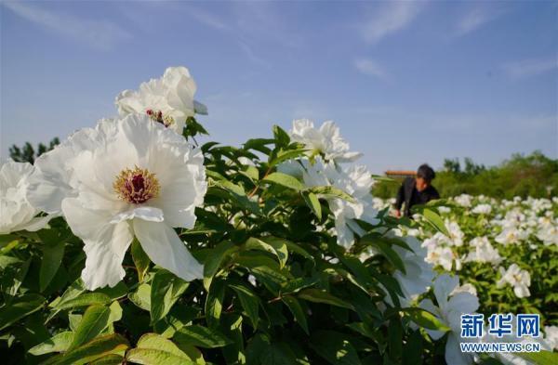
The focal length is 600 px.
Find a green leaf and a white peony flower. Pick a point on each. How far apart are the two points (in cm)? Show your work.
Green leaf: pixel (84, 301), depth ≈ 64.5 cm
White peony flower: pixel (132, 197), depth ≈ 64.4 cm
Offset in the image plane ≈ 12.3 cm
Depth offset = 64.5 - 64.4 = 0.1 cm
Total distance = √(offset in the image plane² + depth offset²) = √(12.3² + 0.1²) = 12.3 cm
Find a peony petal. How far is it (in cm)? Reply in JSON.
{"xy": [99, 243], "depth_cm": 61.9}
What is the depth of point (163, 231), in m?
0.632
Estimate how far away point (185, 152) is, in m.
0.653
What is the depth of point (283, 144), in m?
0.907
